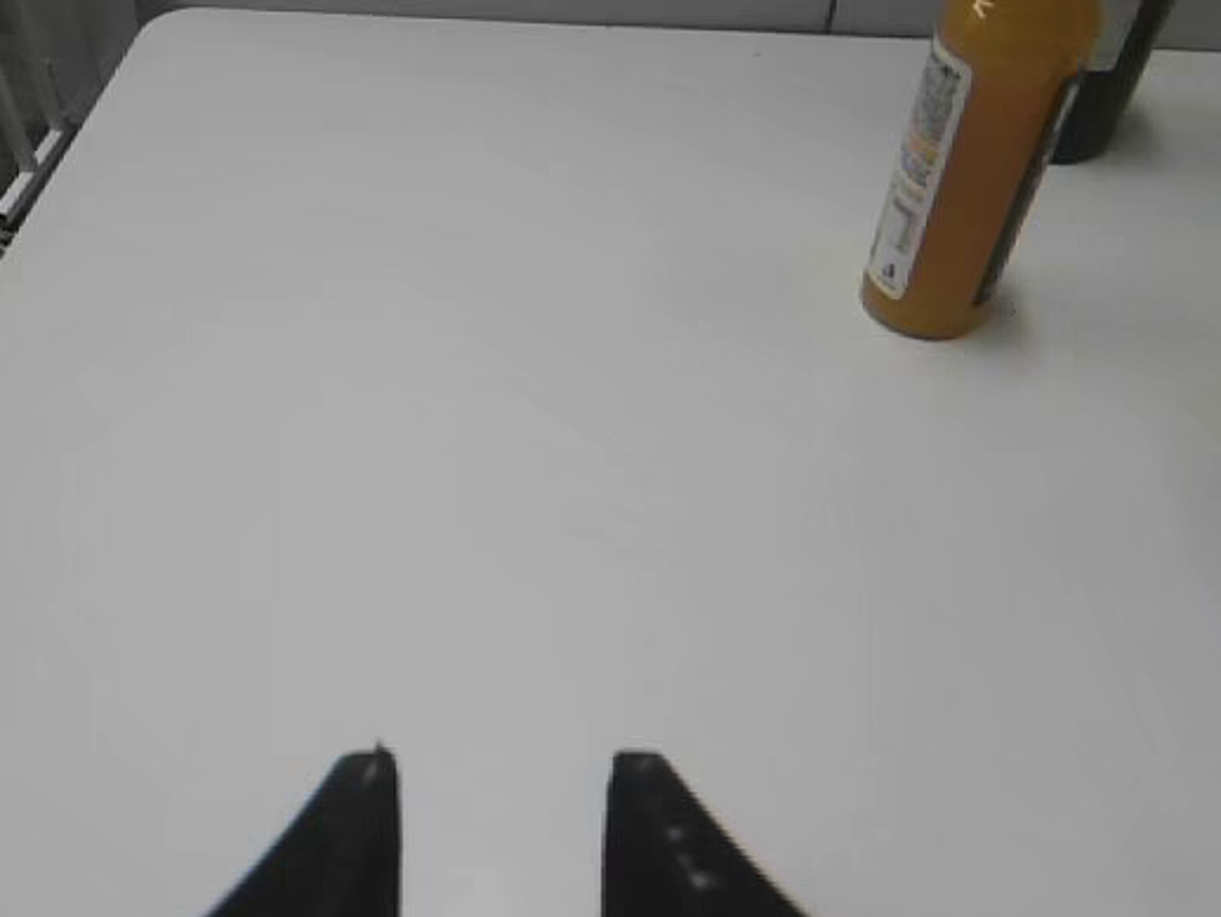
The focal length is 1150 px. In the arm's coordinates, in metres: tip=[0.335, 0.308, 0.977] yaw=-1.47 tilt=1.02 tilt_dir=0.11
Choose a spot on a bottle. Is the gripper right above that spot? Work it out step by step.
Bottle: at (1005, 64)
Where the gripper would land: below the picture
Gap right in the picture ≈ 0.175 m
Gap up in the picture ≈ 0.332 m
Picture right, in the arm's axes = (cos(yaw), sin(yaw)) = (cos(-1.47), sin(-1.47)) = (0.101, -0.995)
Picture up, in the arm's axes = (-sin(yaw), cos(yaw)) = (0.995, 0.101)
Move = gap right × picture right + gap up × picture up = 0.175 × (0.101, -0.995) + 0.332 × (0.995, 0.101) = (0.348, -0.141) m
Goal = tip + move = (0.335, 0.308) + (0.348, -0.141) = (0.683, 0.167) m
Distance to move = √(0.348² + (-0.141)²) = 0.375 m
Lined up (within 0.02 m)? 0.375 ≥ 0.02, so no
